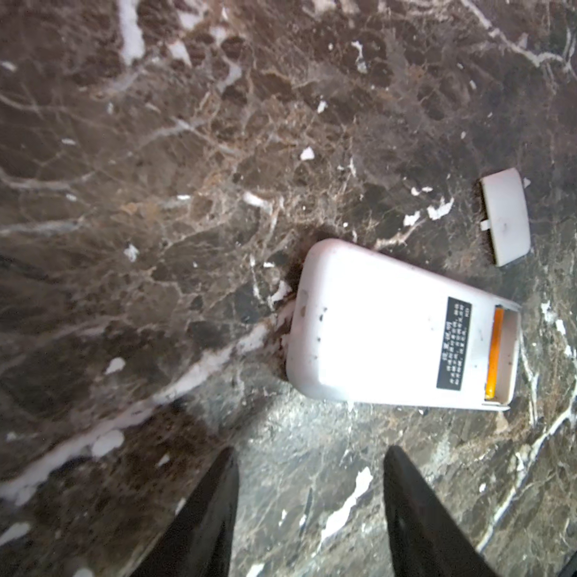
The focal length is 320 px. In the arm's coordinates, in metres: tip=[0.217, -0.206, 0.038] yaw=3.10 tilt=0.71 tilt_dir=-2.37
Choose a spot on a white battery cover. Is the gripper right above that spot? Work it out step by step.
White battery cover: at (505, 214)
Spot straight below the gripper: (265, 429)
Error right in the image ≈ 0.143 m
Error up in the image ≈ 0.088 m
Image right, in the arm's axes = (cos(yaw), sin(yaw)) = (cos(3.10), sin(3.10)) = (-0.999, 0.042)
Image up, in the arm's axes = (-sin(yaw), cos(yaw)) = (-0.042, -0.999)
Move = error right × image right + error up × image up = 0.143 × (-0.999, 0.042) + 0.088 × (-0.042, -0.999) = (-0.147, -0.082) m
Goal = tip + move = (0.217, -0.206) + (-0.147, -0.082) = (0.070, -0.288) m
Distance to move = √((-0.147)² + (-0.082)²) = 0.168 m
Lined up (within 0.02 m)? 0.168 ≥ 0.02, so no
